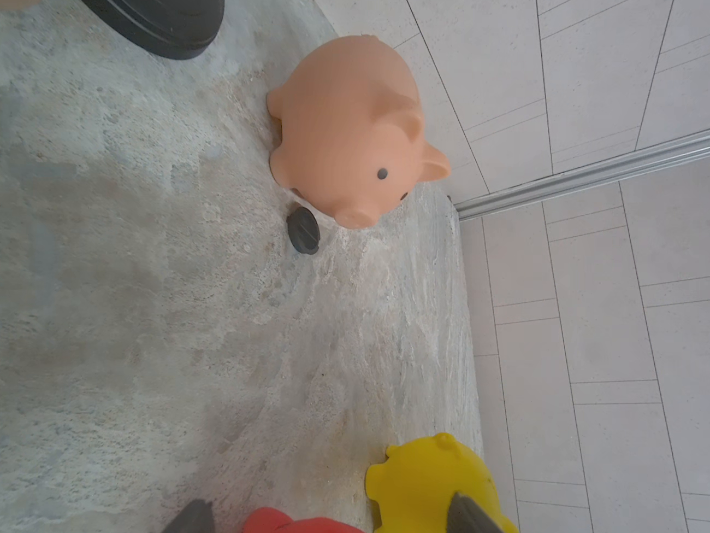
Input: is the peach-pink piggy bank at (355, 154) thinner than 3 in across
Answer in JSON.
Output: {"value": false}
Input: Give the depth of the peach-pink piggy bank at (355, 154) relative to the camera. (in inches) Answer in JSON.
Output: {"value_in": 8.9}
